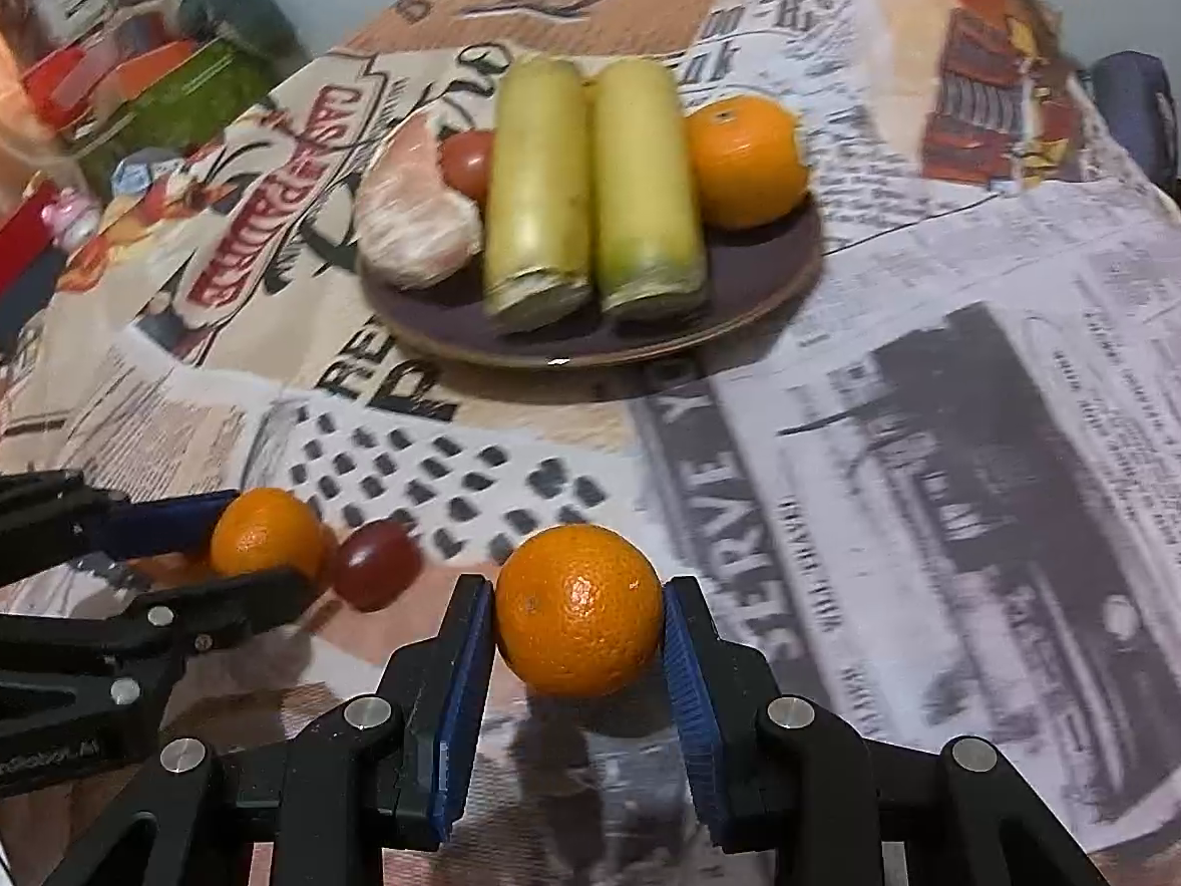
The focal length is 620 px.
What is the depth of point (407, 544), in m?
0.173
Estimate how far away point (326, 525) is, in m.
0.196
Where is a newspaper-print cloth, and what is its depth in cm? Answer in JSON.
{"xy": [1016, 490], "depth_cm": 15.2}
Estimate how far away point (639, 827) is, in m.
0.127
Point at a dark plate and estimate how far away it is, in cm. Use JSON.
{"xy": [765, 268], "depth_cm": 21.5}
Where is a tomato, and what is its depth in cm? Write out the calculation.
Pixel: (380, 558)
Endpoints: (347, 538), (402, 592)
Span in the image = sqrt((402 - 347)^2 + (592 - 538)^2) = 77 px
Actual span: about 2.2 cm
Depth = focal length * actual span / span in the image = 620 * 2.2 / 77 = 17.7 cm
